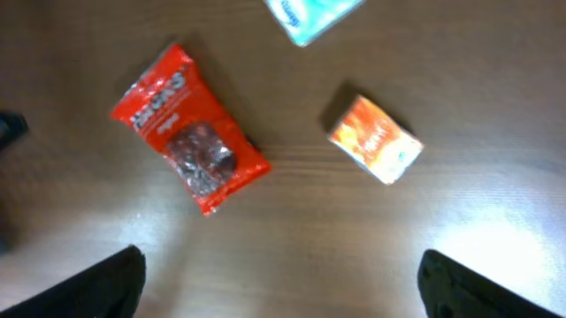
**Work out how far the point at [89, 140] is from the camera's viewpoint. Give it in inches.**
15.1 inches.

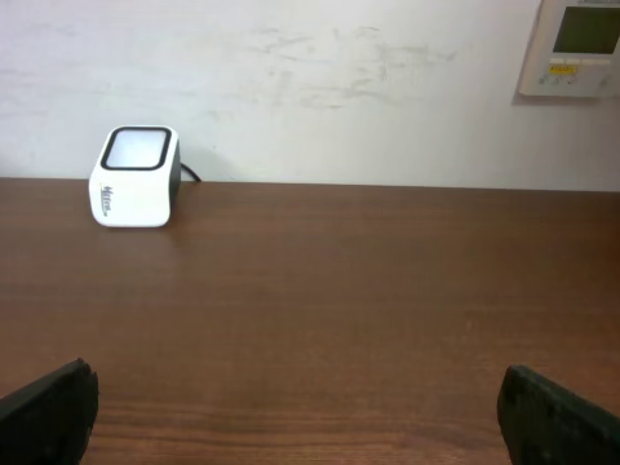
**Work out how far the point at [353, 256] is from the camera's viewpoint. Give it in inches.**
18.1 inches.

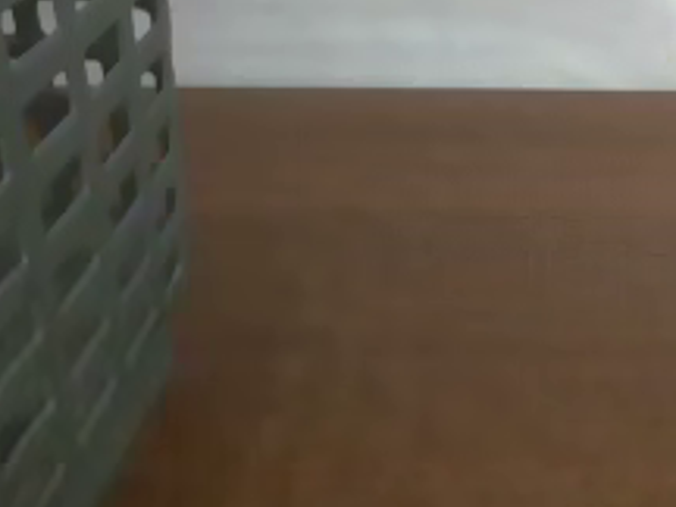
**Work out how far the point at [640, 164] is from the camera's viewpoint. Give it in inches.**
20.4 inches.

